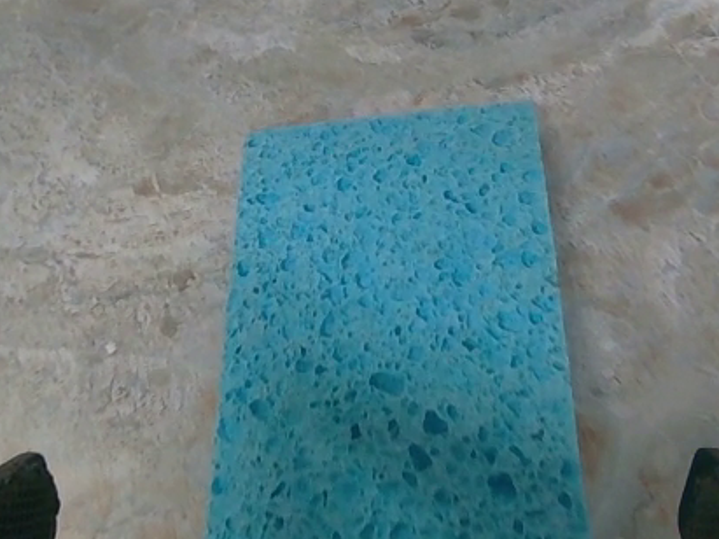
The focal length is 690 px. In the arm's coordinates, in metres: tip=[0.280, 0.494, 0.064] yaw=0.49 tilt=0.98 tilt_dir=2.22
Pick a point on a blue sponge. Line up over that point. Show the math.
Blue sponge: at (392, 378)
Where the gripper would land: (415, 522)
Error right in the image: about -0.003 m
Error up in the image: about 0.028 m
Image right, in the arm's axes = (cos(yaw), sin(yaw)) = (cos(0.49), sin(0.49)) = (0.882, 0.471)
Image up, in the arm's axes = (-sin(yaw), cos(yaw)) = (-0.471, 0.882)
Move = error right * image right + error up * image up = -0.003 * (0.882, 0.471) + 0.028 * (-0.471, 0.882) = (-0.016, 0.023) m
Target = tip + move = (0.280, 0.494) + (-0.016, 0.023) = (0.264, 0.517) m
Length of the move = sqrt((-0.016)^2 + 0.023^2) = 0.028 m
Lined up before the move (within 0.02 m)? 0.028 >= 0.02, so no
